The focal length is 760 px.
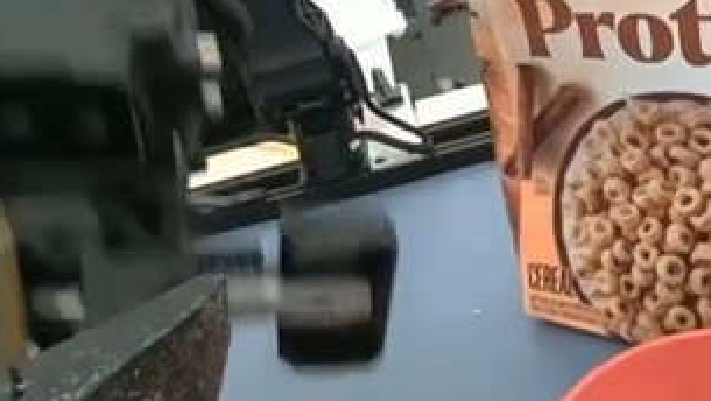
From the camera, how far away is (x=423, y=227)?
587 millimetres

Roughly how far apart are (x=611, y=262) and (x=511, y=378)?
0.285 ft

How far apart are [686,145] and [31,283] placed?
0.935ft

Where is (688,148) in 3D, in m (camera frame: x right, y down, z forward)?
(0.160, -0.025, 0.345)

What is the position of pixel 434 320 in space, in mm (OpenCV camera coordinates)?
(52, 77, 485)

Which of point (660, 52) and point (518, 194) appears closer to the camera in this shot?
point (660, 52)

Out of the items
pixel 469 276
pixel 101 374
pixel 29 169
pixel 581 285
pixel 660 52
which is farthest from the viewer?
pixel 469 276

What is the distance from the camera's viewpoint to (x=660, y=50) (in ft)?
1.062

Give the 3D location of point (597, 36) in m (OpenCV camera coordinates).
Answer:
(0.114, -0.077, 0.340)

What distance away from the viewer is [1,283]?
0.199 m

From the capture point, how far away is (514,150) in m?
0.417

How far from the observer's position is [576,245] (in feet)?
1.348

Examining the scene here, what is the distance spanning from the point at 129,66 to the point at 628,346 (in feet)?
1.061

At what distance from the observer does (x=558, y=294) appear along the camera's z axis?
16.93 inches

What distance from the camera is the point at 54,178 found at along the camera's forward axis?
0.674ft

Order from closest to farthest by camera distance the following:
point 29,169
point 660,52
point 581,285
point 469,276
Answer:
point 29,169
point 660,52
point 581,285
point 469,276

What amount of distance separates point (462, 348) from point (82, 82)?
319mm

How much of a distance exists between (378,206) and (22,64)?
0.469 meters

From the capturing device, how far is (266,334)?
528mm

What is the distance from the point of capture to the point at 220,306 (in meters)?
0.105

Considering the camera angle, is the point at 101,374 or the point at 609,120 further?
the point at 609,120

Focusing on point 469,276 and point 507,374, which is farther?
point 469,276

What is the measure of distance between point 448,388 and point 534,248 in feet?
0.309
